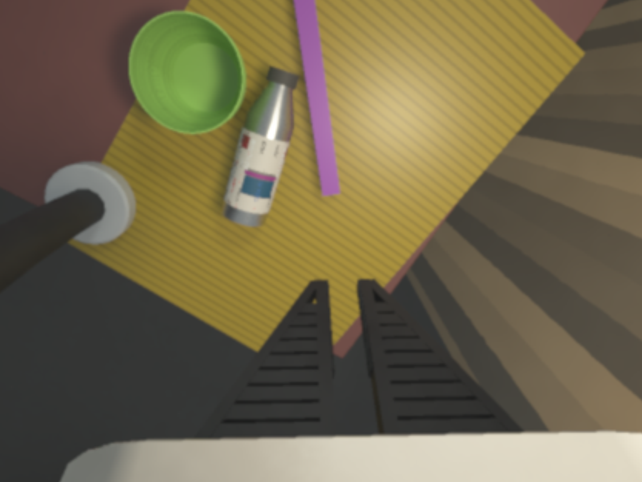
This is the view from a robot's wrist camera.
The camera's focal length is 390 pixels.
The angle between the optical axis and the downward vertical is 21 degrees.
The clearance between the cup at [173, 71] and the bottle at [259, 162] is 9 mm.
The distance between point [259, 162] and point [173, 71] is 131 mm.
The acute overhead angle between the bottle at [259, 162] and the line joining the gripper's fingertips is 71 degrees.
